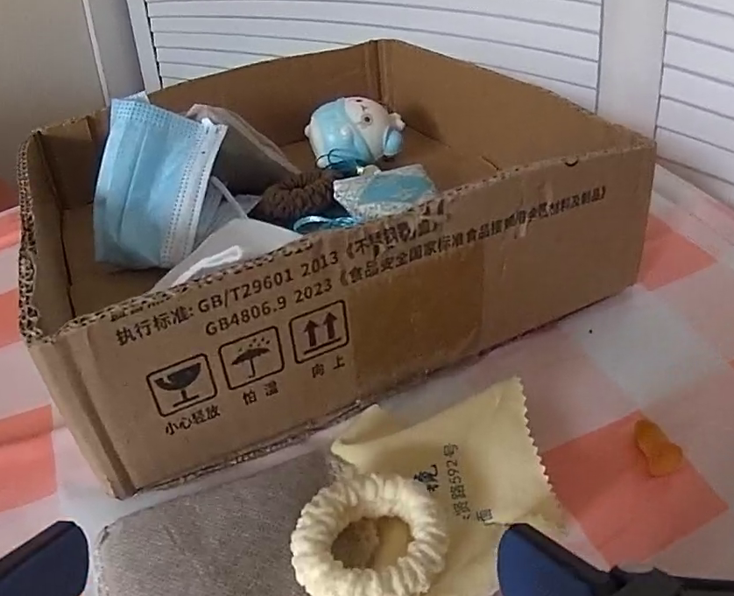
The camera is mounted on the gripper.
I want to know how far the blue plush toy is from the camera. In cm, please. 35.7 cm.
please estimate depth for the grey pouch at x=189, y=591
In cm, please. 16.7 cm.
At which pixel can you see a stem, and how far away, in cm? Not found.
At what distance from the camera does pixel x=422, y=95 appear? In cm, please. 41.8 cm.
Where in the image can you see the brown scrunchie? x=293, y=197
